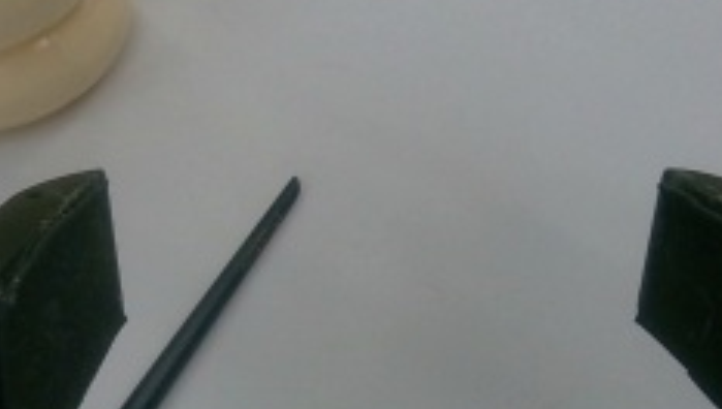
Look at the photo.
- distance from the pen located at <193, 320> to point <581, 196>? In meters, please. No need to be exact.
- 0.13 metres
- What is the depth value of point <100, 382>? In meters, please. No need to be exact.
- 0.19 metres
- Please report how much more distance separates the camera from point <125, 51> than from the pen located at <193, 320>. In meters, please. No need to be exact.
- 0.06 metres
